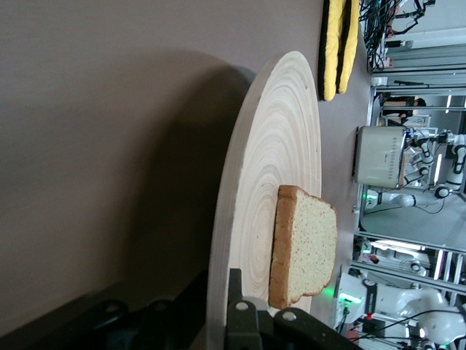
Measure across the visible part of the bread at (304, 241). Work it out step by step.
Real span ≈ 9.0 cm
Opposite edges: (299, 298), (309, 195)
Span in pixels = √((309 − 299)² + (298 − 195)²) = 103 px
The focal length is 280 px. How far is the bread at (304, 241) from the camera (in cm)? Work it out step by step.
Depth = focal length × real span ÷ span in pixels = 280 × 9.0 ÷ 103 = 24.5 cm
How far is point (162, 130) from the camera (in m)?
0.149
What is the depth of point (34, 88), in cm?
9.2
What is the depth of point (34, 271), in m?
0.098
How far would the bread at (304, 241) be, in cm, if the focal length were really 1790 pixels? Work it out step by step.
Depth = focal length × real span ÷ span in pixels = 1790 × 9.0 ÷ 103 = 156.4 cm
